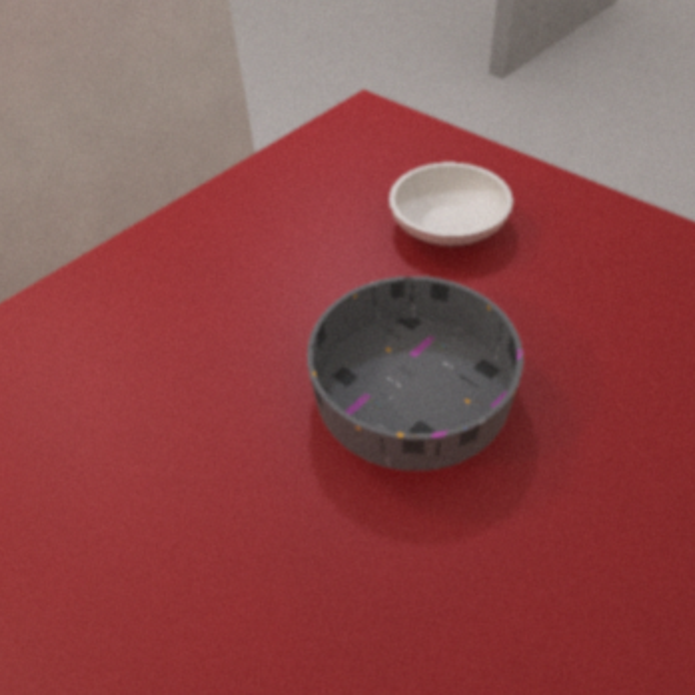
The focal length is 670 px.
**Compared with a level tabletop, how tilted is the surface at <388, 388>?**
0°.

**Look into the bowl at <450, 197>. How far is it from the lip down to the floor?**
23 mm.

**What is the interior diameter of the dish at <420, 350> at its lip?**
124 mm.

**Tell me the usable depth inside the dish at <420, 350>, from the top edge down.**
35 mm.

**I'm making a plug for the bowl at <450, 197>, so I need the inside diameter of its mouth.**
87 mm.

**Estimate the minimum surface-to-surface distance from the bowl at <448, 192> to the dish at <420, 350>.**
60 mm.

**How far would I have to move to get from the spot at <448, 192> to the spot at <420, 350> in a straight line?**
172 mm.

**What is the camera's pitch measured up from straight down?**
41°.

